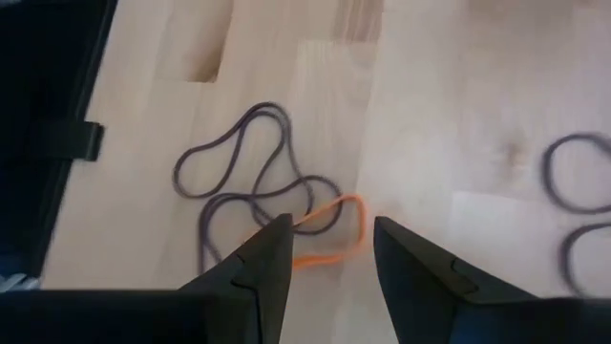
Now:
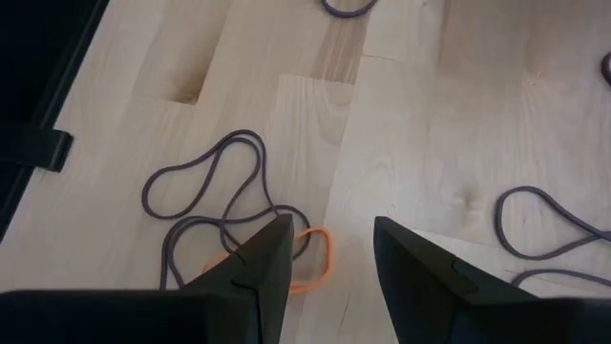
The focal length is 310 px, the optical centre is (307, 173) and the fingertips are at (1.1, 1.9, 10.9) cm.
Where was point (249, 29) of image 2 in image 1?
out of view
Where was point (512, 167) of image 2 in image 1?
[564, 114]
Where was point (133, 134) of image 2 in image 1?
[158, 118]
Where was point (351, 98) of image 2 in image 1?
[375, 58]
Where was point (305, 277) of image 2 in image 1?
[341, 246]
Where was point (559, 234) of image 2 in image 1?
out of view
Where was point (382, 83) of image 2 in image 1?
[408, 37]
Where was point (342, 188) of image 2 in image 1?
[372, 153]
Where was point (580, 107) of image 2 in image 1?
out of view
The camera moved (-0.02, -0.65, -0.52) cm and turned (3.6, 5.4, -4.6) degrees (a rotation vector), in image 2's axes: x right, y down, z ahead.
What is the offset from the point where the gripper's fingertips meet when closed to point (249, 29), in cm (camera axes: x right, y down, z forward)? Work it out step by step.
Match in image 1: out of view, so can't triangulate
Estimated depth ≈ 20.2 cm
Right of the camera = (x − centre x) × depth / focal length = (249 − 307) × 20.2 / 310 = -3.8 cm
Down from the camera = (y − centre y) × depth / focal length = (29 − 173) × 20.2 / 310 = -9.4 cm
From the fingertips = (right, down, depth) − fingertips = (-3.8, -9.4, 20.2) − (1.1, 1.9, 10.9) = (-4.9, -11.3, 9.3) cm
Between the fingers? no
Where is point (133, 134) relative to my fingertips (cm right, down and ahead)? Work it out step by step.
Match in image 1: (158, 118)
Lens distortion: small
Without the rotation = (158, 118) rotated by (-3.6, -5.4, 4.6) degrees = (127, 122)
Disparity in y = 122 − 134 = -12 px
Pixels from centre = 122 − 173 = -51 px
Depth = (focal length × move down − pixels from centre × move ahead) / disparity = (310 × (-0.65) − (-51) × (-0.52)) / (-12) = (-201.5 − 26.52) / (-12) = -228.02 / (-12) = 19.0 cm
Right of the camera ≈ -10.8 cm
Down from the camera ≈ -2.5 cm
From the fingertips = (right, down, depth) − fingertips = (-10.8, -2.5, 19.0) − (1.1, 1.9, 10.9) = (-11.9, -4.4, 8.1) cm
Between the fingers? no
